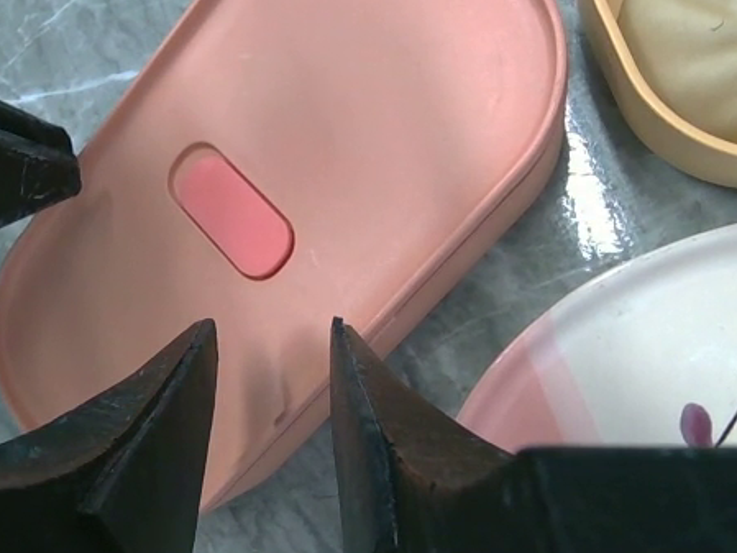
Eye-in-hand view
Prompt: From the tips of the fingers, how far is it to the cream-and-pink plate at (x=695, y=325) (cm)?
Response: 11.1 cm

